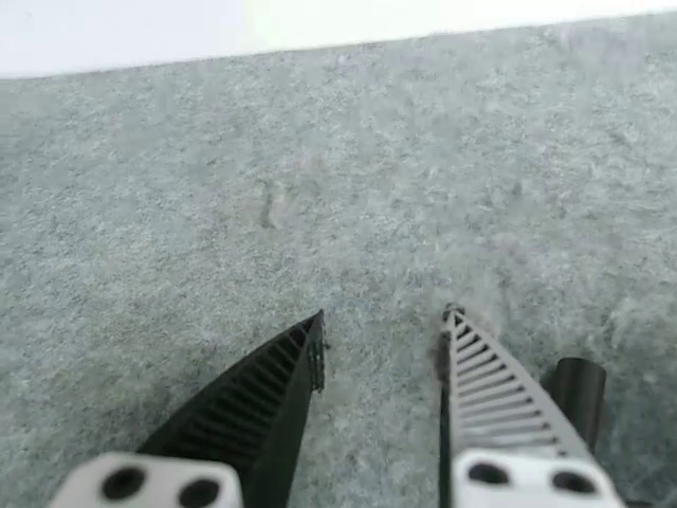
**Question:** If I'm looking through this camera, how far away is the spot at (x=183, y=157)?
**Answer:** 337 mm

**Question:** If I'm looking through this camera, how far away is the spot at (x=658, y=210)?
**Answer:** 250 mm

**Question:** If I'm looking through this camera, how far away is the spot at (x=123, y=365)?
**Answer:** 229 mm

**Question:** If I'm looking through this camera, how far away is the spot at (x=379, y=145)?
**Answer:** 317 mm

